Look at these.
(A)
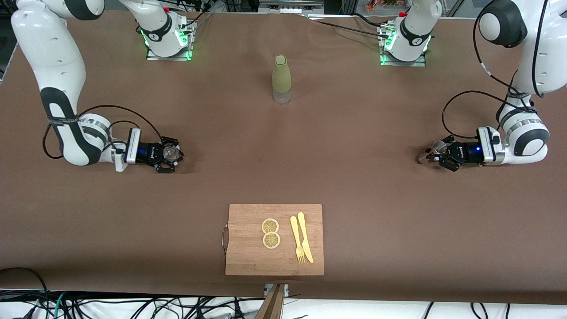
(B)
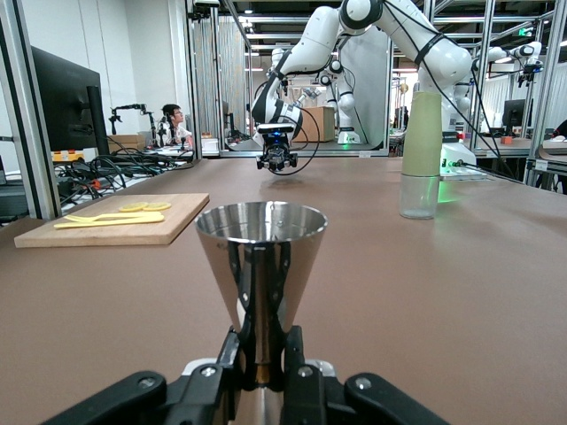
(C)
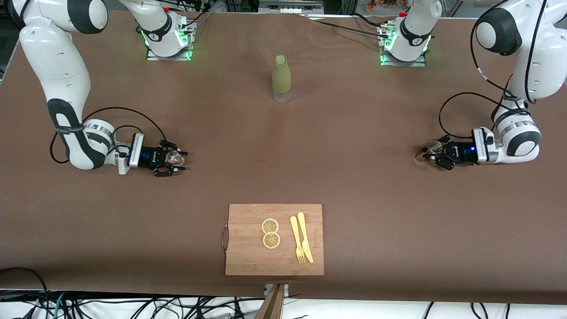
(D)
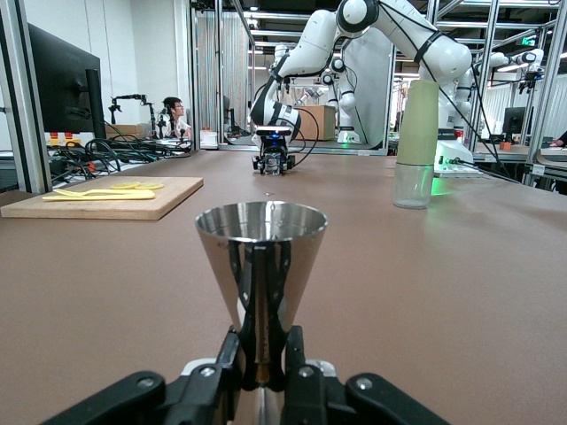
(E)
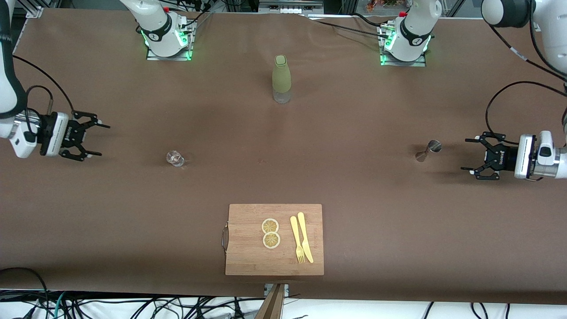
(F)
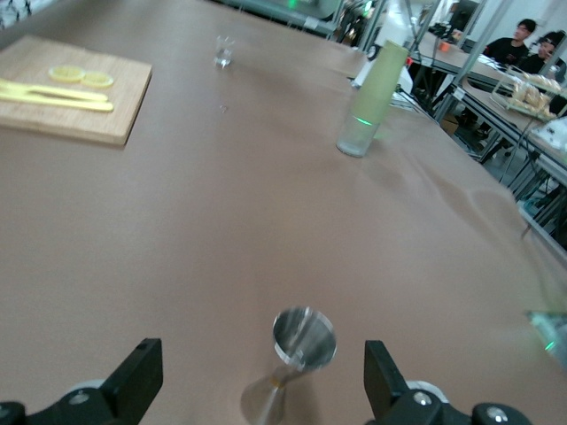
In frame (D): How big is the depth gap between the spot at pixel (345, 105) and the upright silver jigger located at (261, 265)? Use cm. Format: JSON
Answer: {"result_cm": 280.0}
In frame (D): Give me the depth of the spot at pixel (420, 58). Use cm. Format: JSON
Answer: {"result_cm": 104.7}
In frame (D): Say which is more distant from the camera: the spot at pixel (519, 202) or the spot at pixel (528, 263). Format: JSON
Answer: {"result": "spot at pixel (519, 202)"}
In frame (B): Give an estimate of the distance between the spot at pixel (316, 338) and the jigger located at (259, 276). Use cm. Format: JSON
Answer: {"result_cm": 21.2}
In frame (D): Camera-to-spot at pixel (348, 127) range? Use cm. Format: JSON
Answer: {"result_cm": 295.1}
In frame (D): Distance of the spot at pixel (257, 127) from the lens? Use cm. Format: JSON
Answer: {"result_cm": 105.6}
